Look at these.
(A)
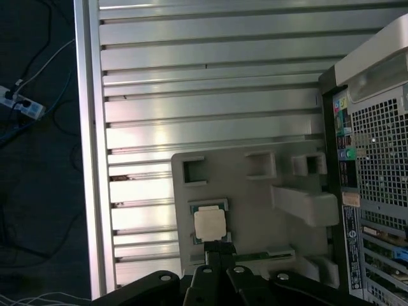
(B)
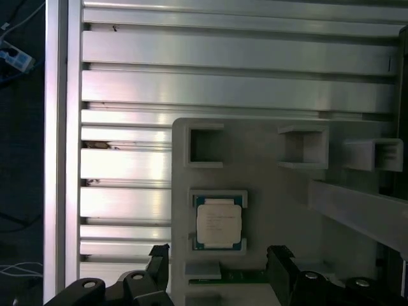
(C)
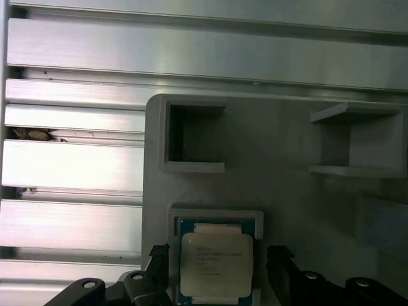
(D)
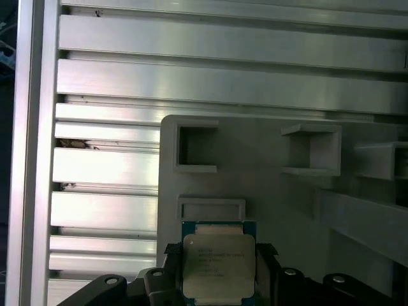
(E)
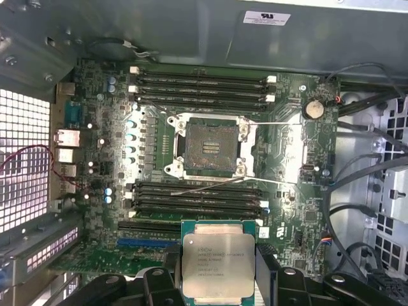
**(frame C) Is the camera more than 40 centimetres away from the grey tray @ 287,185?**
nope

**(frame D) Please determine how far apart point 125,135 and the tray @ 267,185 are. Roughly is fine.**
Straight line: 13 centimetres.

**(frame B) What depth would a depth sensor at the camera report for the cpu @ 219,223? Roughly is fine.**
About 24 centimetres.

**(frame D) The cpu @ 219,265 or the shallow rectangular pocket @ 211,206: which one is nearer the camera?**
The cpu is the nearer one.

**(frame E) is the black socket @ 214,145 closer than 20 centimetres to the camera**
nope

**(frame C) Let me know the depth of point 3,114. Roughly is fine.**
Maybe 16 centimetres.

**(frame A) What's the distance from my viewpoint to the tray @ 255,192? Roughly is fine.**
The depth is 37 centimetres.

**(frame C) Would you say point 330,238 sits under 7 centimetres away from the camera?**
nope

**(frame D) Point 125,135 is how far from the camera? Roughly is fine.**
The camera is 23 centimetres from point 125,135.

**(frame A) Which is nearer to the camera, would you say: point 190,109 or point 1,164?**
That would be point 190,109.

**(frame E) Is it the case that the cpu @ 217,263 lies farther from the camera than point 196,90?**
nope

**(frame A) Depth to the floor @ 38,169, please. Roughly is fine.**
Approximately 117 centimetres.

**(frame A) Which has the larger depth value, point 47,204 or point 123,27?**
Point 47,204, it's more distant.

